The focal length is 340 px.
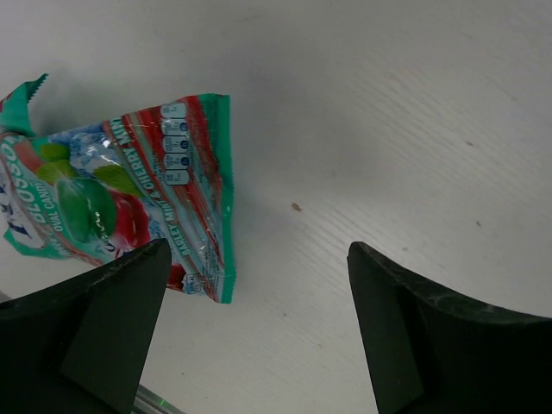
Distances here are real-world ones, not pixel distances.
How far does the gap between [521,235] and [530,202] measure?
0.020 meters

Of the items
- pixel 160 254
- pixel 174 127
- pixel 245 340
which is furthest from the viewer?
pixel 245 340

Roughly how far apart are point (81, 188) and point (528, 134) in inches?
9.16

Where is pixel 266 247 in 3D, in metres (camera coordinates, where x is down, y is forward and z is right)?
(0.024, 0.219, -0.002)

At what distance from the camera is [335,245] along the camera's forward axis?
0.210 metres

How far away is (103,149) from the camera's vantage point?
16.4 centimetres

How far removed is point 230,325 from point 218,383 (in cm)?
5.8

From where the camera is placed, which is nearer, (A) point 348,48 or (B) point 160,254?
(B) point 160,254

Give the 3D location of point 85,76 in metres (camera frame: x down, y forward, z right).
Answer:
(-0.081, 0.203, -0.111)

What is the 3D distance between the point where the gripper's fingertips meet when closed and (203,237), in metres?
0.055

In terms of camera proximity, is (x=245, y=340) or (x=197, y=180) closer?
(x=197, y=180)

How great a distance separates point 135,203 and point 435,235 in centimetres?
17.1

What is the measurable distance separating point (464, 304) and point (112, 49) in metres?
0.213

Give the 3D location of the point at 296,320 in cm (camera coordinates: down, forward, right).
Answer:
(7.6, 23.3, 1.8)

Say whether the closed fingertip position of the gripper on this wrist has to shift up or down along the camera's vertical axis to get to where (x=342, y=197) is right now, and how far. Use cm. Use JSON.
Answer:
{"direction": "up", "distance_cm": 2.4}

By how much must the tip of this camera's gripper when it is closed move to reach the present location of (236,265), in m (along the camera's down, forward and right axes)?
(0.020, 0.077, -0.017)

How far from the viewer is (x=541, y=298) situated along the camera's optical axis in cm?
19.8

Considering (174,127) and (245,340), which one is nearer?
(174,127)

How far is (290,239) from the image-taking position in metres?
0.214

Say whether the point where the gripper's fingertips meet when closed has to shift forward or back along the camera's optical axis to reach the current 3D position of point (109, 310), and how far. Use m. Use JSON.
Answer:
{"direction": "back", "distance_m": 0.054}

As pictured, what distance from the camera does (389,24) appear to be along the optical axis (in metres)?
0.167

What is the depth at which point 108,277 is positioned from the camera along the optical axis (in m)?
0.097

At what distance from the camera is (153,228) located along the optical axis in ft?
0.621

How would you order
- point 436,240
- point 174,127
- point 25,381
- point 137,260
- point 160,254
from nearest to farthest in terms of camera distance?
point 25,381
point 137,260
point 160,254
point 174,127
point 436,240

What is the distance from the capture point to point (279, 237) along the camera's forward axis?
21.5 cm

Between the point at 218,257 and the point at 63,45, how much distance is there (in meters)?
0.156

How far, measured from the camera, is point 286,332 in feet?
0.778
